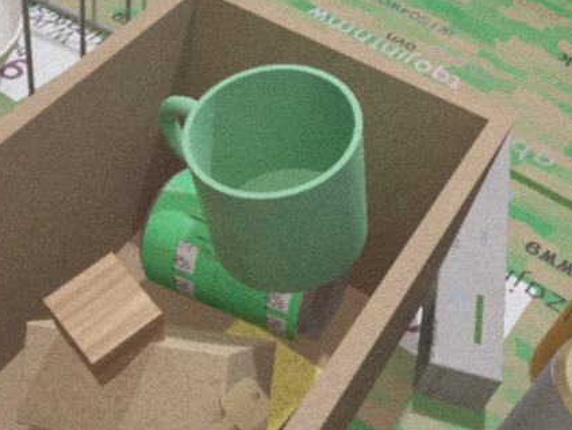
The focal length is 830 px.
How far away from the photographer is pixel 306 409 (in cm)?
30.5

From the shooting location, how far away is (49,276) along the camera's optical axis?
0.477 metres

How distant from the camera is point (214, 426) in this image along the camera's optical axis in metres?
0.349

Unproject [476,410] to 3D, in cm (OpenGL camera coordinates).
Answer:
(11.7, -12.1, -52.1)

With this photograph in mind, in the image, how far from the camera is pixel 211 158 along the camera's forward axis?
0.431 meters

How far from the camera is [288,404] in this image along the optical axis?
18.06 inches

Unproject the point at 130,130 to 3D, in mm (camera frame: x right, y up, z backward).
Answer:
(-91, 50, -486)

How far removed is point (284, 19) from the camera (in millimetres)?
473

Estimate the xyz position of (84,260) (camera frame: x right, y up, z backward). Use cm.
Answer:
(-12.6, -2.8, -51.1)

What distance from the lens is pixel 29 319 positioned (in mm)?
479

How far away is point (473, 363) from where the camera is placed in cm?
50.1

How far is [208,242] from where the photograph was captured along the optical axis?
45.9 centimetres
